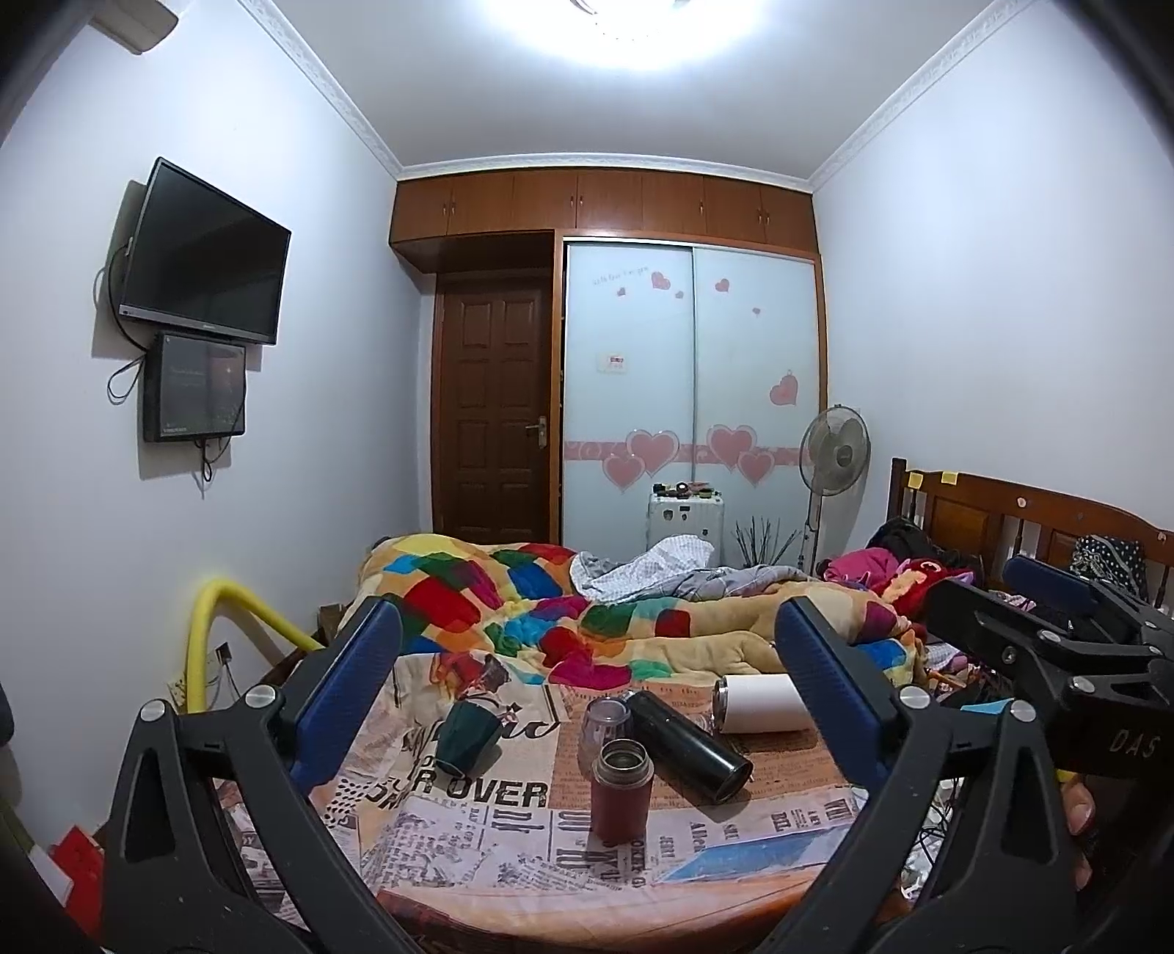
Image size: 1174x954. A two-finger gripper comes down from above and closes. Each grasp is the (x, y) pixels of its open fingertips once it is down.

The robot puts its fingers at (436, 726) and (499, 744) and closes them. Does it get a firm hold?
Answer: Yes

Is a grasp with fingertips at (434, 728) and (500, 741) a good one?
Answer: Yes

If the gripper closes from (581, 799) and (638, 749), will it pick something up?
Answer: Yes

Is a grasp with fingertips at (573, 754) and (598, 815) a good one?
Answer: No

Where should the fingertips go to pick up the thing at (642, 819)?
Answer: [[581, 776], [664, 779]]

